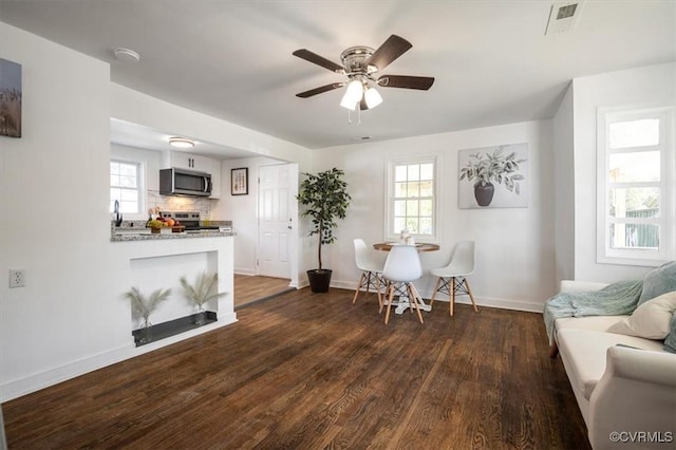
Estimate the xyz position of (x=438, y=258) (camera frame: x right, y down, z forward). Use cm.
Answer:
(144, 48, 452)

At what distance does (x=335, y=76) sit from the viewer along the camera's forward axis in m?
2.68

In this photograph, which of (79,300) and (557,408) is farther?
(79,300)

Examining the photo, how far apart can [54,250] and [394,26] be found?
8.99 ft

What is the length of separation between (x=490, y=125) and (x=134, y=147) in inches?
217

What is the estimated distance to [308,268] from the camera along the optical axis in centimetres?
544

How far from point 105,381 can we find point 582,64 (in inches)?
169

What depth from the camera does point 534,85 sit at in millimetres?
2865

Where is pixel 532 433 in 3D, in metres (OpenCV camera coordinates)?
(1.04, 1.12, 1.69)

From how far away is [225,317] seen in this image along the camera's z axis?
3.45m

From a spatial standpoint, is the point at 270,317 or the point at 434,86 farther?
the point at 270,317

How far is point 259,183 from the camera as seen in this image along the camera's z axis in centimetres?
617

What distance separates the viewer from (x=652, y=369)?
122 cm

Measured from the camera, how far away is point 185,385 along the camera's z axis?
2189 mm

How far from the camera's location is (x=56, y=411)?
1880 millimetres

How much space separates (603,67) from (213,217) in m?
6.38

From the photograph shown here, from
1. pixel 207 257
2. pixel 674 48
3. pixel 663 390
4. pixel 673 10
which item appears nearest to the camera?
pixel 663 390

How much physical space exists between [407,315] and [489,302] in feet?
4.06

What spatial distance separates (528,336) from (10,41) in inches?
184

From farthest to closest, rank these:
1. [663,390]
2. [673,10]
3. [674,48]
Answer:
[674,48] → [673,10] → [663,390]

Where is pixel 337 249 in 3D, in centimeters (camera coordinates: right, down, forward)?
(-1, 42, 538)

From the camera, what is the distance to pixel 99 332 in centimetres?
245
